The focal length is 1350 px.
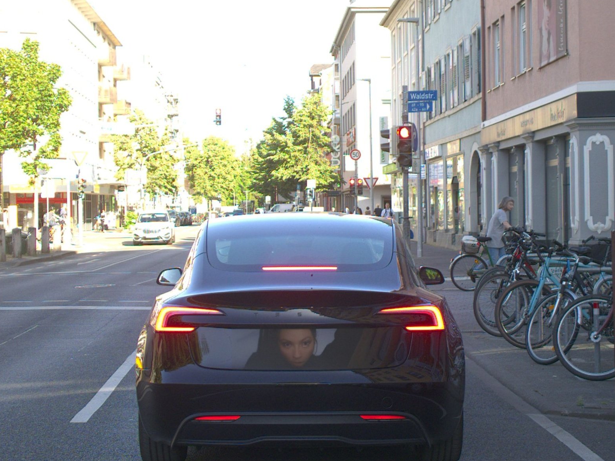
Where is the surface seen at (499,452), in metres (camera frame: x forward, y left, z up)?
(8.32, -1.18, -1.35)

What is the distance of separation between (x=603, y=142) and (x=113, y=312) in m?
13.1

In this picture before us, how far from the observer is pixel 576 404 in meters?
10.2

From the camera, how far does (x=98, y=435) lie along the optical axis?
9027mm

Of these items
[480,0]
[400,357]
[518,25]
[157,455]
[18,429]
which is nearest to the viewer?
[400,357]

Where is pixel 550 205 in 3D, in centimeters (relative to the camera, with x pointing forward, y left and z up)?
(3355, -604, 61)

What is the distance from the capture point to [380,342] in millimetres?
6973

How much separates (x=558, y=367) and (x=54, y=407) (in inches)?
183

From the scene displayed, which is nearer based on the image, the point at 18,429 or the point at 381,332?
the point at 381,332

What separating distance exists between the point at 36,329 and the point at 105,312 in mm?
2663

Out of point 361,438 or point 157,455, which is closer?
point 361,438

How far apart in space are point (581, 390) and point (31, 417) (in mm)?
4376

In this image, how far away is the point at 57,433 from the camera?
9011 mm

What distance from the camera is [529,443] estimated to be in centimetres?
866

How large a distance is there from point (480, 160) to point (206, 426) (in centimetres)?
3813

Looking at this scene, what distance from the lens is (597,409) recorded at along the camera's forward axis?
9.86 metres

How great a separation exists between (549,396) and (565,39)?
21363mm

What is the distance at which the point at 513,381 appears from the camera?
11597mm

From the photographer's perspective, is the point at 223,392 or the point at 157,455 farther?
the point at 157,455

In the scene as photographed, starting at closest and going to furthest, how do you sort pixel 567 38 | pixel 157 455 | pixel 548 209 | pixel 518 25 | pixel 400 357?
pixel 400 357
pixel 157 455
pixel 567 38
pixel 548 209
pixel 518 25

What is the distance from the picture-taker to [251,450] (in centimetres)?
692

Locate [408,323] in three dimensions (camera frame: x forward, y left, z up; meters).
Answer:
(7.00, -0.52, -0.48)

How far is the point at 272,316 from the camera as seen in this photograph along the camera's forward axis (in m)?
6.96
